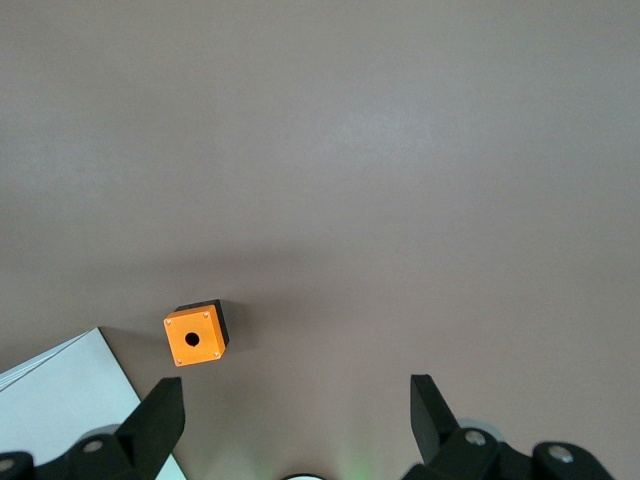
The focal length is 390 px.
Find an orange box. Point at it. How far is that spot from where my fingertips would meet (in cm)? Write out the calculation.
Where the fingertips would meet: at (296, 382), depth ≈ 16.4 cm
Orange box: at (196, 327), depth ≈ 58.2 cm
Forward = object depth − fingertip depth = 58.2 − 16.4 = 41.8 cm
Right of the fingertips ≈ -17.9 cm
Down from the fingertips ≈ 7.0 cm
Straight-line distance = √(forward² + right² + down²) = √(41.8² + (-17.9)² + 7.0²) = 46.0 cm
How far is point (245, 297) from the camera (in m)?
0.639
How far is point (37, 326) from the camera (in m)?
0.642
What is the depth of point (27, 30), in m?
0.573
